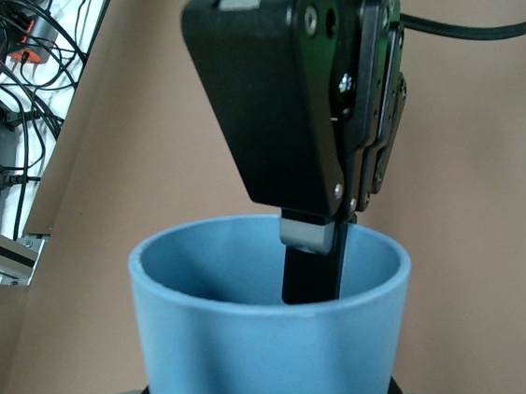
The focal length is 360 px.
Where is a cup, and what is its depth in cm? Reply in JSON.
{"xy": [249, 371], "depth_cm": 7.5}
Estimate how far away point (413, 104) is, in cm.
62.3
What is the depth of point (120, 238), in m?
0.525
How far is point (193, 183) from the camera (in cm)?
56.1
